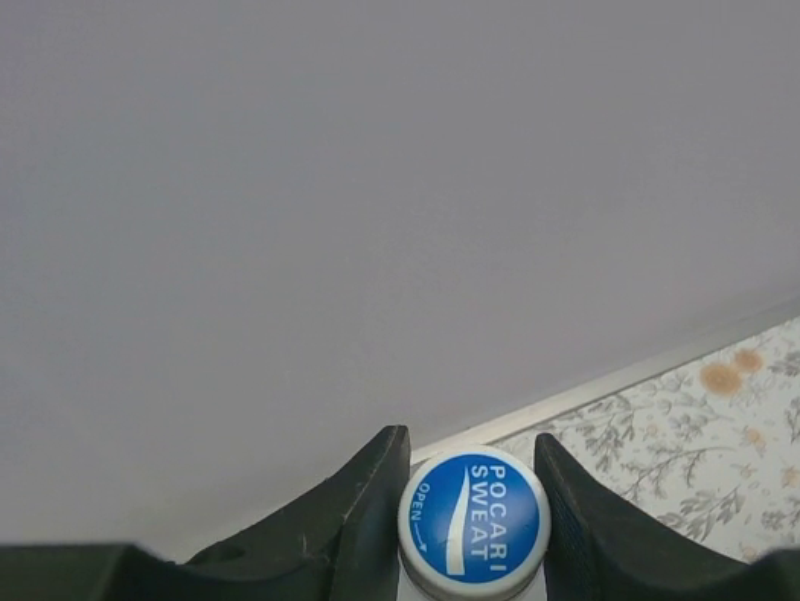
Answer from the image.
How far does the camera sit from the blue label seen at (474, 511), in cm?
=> The depth is 11.8cm.
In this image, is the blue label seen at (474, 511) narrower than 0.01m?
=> No.
